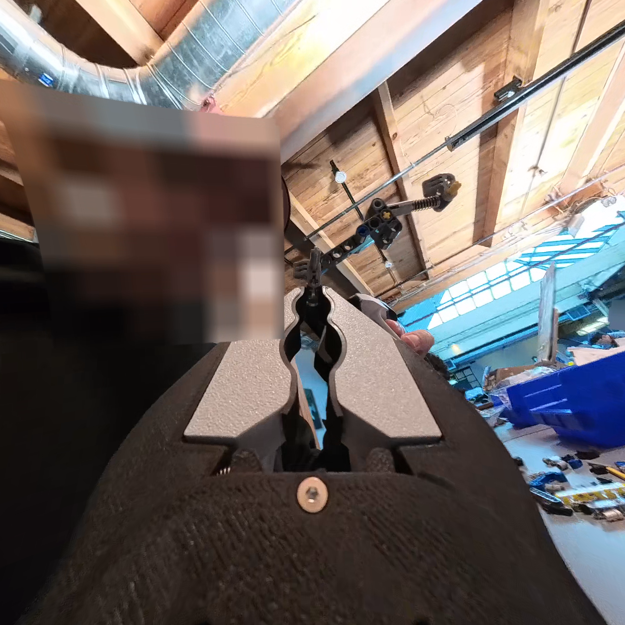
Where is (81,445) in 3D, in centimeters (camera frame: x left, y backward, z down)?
(18.7, -21.3, 10.8)

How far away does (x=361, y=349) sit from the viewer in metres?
0.090

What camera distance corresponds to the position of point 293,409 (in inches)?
2.85

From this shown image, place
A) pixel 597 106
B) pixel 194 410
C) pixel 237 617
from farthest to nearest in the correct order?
pixel 597 106 → pixel 194 410 → pixel 237 617

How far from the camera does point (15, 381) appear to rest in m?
0.203

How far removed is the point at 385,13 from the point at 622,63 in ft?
11.846

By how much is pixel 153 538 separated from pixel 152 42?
2.460 metres

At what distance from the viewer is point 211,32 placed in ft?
4.044

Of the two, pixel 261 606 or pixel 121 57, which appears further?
pixel 121 57

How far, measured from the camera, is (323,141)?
9.010 ft

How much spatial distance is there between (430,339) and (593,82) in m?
4.914

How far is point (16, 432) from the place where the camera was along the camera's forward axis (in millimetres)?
189

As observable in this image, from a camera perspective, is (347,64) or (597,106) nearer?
(347,64)

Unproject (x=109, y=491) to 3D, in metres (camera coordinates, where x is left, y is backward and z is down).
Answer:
(0.041, -0.053, 0.036)

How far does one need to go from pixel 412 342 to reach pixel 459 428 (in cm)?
16.3

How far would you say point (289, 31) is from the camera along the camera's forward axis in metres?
1.405

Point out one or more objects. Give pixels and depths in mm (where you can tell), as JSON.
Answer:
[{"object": "shock absorber", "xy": [426, 201], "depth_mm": 154}, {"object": "beam", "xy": [341, 250], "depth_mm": 149}, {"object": "blue bin", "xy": [568, 406]}]

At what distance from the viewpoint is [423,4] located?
1.182m
